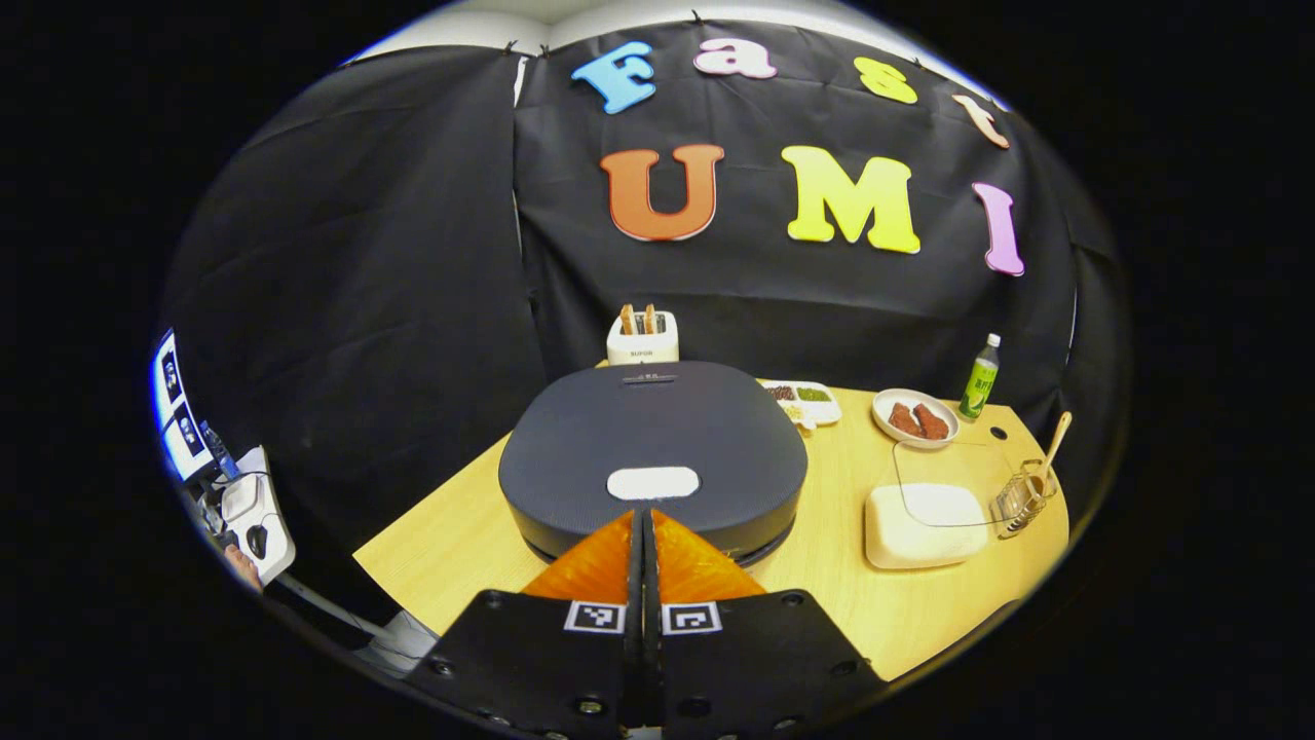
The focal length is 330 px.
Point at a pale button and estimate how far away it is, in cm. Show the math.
Location: (651, 483)
Endpoints: (606, 486), (699, 482)
Span in pixels = √((699 - 606)² + (486 - 482)²) = 93 px
True span ≈ 5.2 cm
Distance from the camera = focal length · true span / span in pixels = 330 · 5.2 / 93 = 18.5 cm
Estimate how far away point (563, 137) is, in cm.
64.2
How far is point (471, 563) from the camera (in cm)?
26.9
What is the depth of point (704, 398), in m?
0.25
